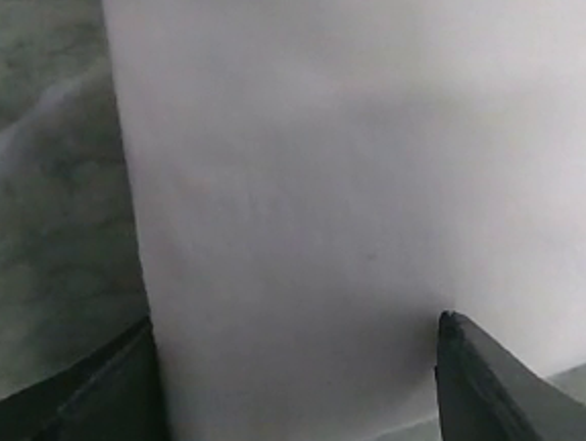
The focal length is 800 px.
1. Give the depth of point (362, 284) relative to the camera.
Point (362, 284) sits about 15.8 cm away.
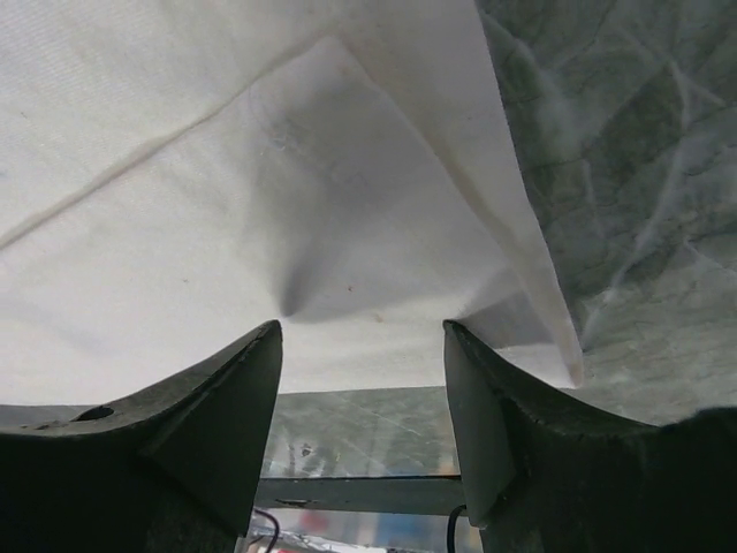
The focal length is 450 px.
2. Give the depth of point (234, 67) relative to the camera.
Point (234, 67) sits about 8.5 cm away.
